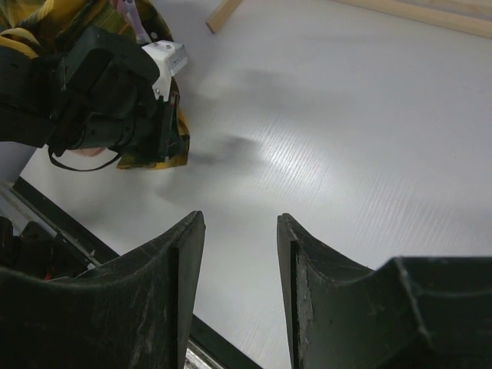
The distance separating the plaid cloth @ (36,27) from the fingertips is 42 cm.
